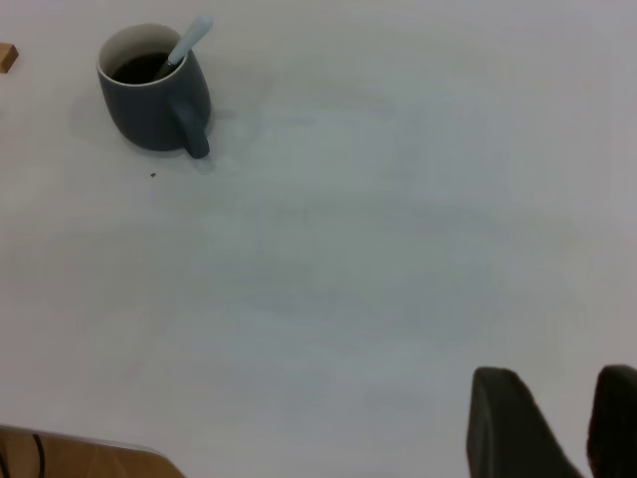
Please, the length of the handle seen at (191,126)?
about 59 mm
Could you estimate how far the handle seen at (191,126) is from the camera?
about 547 mm
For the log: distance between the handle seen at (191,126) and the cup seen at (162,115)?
about 27 mm
